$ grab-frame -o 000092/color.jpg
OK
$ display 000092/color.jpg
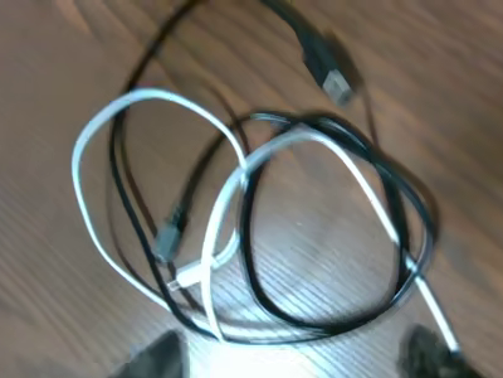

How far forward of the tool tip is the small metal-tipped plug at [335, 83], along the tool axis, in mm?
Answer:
137 mm.
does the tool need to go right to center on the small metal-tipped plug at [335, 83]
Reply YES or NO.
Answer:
YES.
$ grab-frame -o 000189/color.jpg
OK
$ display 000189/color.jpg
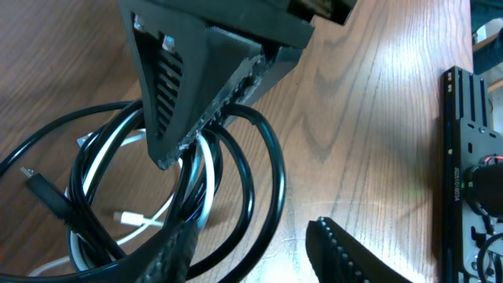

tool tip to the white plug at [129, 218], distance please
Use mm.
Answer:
185 mm.
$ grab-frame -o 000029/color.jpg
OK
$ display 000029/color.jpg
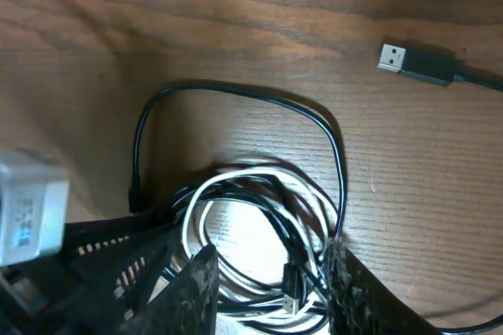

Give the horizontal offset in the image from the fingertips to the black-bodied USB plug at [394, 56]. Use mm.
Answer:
Right: 71 mm.
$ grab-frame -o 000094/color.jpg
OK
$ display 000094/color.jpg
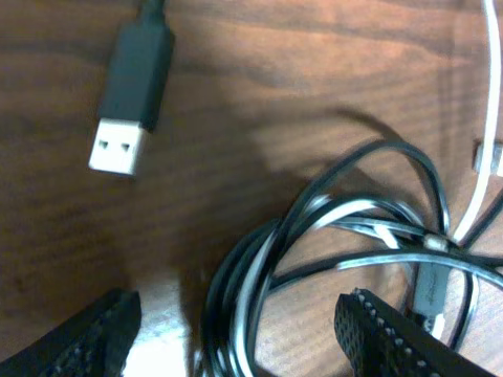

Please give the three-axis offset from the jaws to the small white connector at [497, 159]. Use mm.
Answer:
Right: 131 mm, then up: 11 mm, then forward: 89 mm.
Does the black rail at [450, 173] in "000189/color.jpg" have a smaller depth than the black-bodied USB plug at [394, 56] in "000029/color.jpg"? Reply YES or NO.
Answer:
NO.
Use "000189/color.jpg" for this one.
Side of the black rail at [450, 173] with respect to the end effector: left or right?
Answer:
Right.
